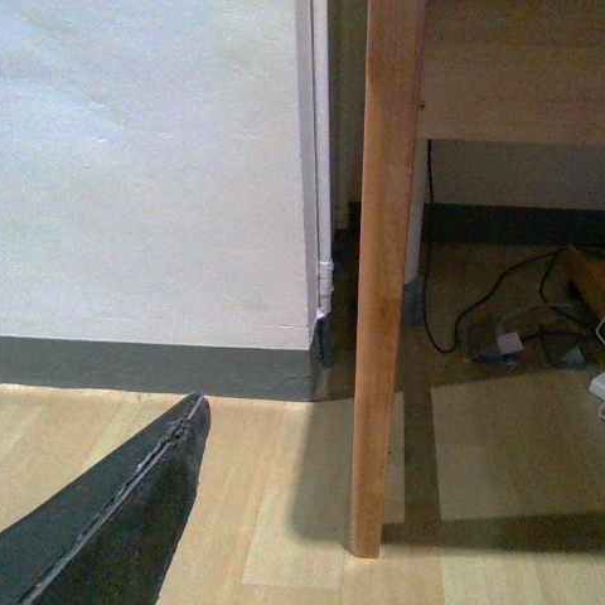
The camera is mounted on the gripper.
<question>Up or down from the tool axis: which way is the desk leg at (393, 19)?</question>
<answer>up</answer>
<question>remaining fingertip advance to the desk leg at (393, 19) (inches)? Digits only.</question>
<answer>12.1</answer>
